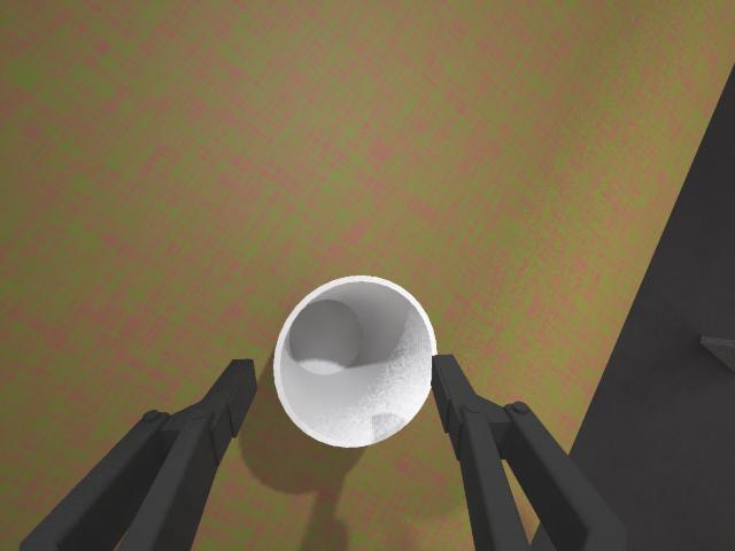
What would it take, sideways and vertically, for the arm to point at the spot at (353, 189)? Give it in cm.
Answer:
Right: 0.1 centimeters, up: 6.1 centimeters.
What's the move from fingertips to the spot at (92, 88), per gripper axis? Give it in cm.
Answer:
Left: 15.9 centimeters, up: 12.6 centimeters, forward: 11.9 centimeters.
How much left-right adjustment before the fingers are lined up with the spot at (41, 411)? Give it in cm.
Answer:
Left: 18.1 centimeters.
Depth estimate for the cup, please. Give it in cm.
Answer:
26.5 centimeters.
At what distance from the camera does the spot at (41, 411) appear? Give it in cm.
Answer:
21.0 centimeters.
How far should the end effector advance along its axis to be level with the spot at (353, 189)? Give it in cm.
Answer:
15.0 centimeters.
